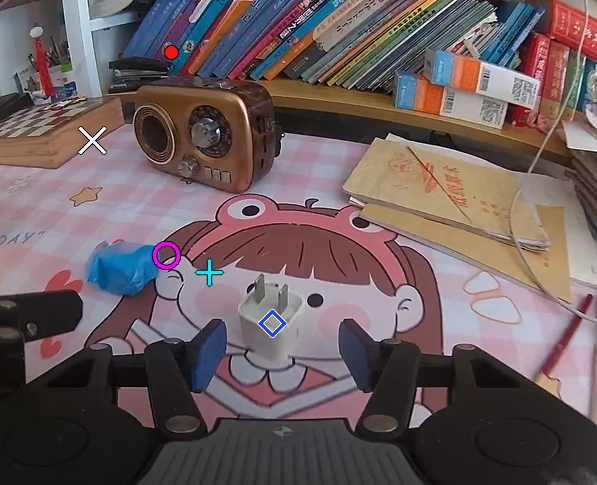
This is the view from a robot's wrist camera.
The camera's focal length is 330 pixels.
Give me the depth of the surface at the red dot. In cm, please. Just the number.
43.3

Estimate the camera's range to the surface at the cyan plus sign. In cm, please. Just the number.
21.0

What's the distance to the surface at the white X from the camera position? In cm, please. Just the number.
37.6

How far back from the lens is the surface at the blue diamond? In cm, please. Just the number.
15.1

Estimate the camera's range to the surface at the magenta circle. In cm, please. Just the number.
22.0

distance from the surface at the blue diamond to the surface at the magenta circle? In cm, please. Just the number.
10.9

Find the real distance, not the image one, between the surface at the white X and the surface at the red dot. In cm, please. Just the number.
18.7

